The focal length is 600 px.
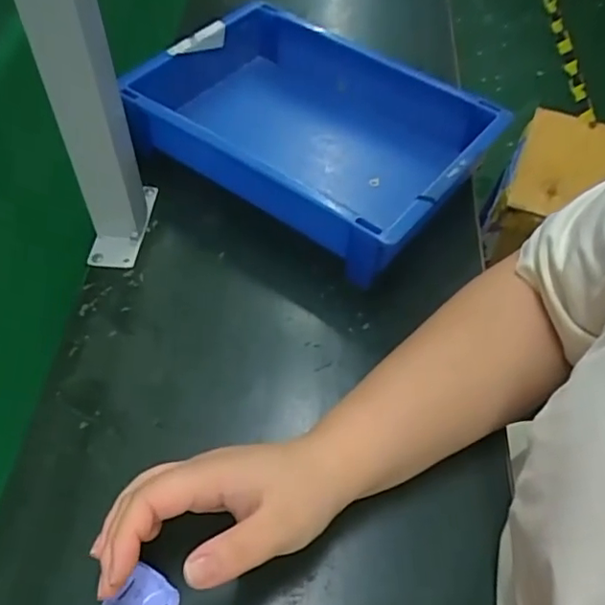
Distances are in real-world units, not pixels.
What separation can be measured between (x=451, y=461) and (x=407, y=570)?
2.92 inches

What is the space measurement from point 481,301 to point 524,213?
2.035 ft

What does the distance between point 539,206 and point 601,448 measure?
77.1 cm

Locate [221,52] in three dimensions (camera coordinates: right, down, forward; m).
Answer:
(-0.084, -0.260, 0.629)

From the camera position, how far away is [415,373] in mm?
376

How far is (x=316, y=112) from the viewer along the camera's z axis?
0.618 metres

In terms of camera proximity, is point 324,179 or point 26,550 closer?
point 26,550

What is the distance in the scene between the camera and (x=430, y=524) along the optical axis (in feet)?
1.231

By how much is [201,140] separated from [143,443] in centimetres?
26.0

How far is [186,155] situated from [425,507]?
14.40 inches

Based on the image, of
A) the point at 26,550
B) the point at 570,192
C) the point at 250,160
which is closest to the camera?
the point at 26,550

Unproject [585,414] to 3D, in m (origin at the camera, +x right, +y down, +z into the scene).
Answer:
(0.137, 0.054, 0.287)

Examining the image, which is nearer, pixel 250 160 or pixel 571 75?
pixel 250 160

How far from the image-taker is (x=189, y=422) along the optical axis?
1.381 feet

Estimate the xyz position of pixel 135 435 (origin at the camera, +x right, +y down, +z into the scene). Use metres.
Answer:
(-0.115, 0.092, 0.409)

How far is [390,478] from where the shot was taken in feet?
1.197

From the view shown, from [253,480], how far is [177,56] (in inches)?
17.64

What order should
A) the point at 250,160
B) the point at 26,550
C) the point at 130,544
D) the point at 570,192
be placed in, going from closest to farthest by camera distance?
the point at 130,544 < the point at 26,550 < the point at 250,160 < the point at 570,192

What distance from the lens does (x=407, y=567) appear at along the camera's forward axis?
1.189ft

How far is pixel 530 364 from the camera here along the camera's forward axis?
14.78 inches

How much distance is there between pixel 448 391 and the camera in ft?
1.197

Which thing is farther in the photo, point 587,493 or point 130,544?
point 130,544

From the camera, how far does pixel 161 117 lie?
0.522 meters
